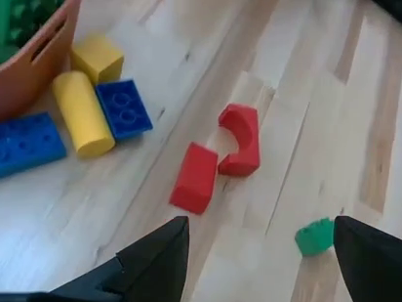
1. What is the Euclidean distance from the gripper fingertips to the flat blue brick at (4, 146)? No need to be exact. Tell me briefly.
About 20 cm straight-line.
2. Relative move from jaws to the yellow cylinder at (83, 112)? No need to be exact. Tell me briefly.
12 cm left, 2 cm up and 14 cm forward, gripper frame.
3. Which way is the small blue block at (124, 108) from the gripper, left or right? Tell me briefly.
The small blue block at (124, 108)? left.
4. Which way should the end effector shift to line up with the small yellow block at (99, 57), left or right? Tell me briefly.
Easy: left.
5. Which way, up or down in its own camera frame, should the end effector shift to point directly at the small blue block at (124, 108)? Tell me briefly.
It's up.
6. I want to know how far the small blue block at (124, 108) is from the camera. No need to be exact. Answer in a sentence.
The camera is 26 cm from the small blue block at (124, 108).
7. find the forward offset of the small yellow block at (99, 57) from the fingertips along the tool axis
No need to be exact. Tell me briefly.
17 cm more.
